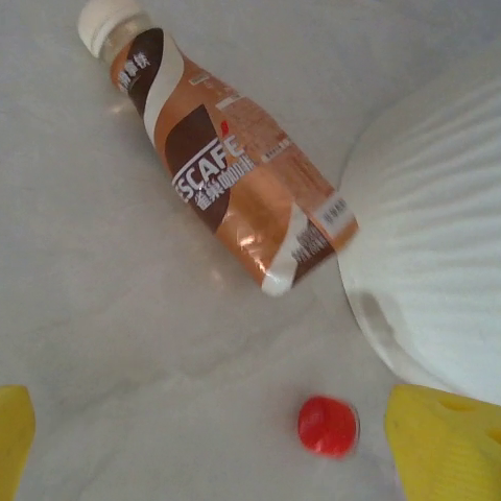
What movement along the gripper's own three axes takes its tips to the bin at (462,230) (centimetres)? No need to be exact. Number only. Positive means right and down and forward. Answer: 11, 0, 9
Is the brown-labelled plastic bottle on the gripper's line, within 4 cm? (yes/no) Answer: Yes.
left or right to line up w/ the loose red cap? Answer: right
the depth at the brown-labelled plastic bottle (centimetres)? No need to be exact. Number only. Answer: 18
